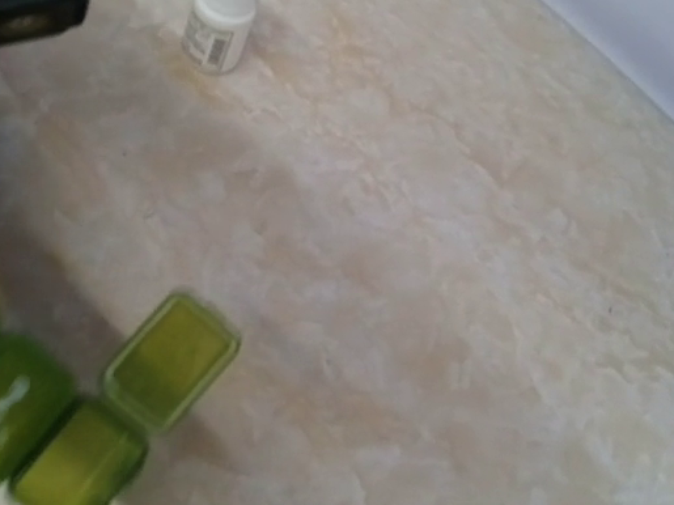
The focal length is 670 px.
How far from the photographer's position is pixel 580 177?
0.440m

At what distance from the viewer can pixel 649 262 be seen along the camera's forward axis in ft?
1.400

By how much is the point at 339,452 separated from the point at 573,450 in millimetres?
131

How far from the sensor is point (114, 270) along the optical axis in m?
0.288

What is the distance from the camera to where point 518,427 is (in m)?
0.326

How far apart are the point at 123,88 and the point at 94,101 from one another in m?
0.018

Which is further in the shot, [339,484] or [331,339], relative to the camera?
[331,339]

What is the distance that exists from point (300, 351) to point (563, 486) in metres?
0.151

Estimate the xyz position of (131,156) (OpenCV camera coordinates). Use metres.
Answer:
(-0.102, -0.047, 0.319)

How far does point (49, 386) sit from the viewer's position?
17.7 cm

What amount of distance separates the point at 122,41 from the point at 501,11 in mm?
306

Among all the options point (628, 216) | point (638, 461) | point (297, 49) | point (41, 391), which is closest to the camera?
point (41, 391)

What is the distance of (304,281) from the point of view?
12.65 inches

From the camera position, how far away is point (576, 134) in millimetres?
463

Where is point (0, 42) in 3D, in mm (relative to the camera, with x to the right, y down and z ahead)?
(-109, -68, 196)

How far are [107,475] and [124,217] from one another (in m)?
0.149

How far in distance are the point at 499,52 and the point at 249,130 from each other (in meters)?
0.224

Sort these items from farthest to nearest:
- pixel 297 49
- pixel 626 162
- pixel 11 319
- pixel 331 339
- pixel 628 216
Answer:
pixel 626 162
pixel 628 216
pixel 297 49
pixel 331 339
pixel 11 319

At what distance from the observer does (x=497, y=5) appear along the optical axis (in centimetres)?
50.9

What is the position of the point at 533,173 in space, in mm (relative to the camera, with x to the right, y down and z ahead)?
(128, -51, 423)

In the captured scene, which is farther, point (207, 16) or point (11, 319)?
point (207, 16)

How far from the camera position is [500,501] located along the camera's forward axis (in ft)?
0.993

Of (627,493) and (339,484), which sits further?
(627,493)
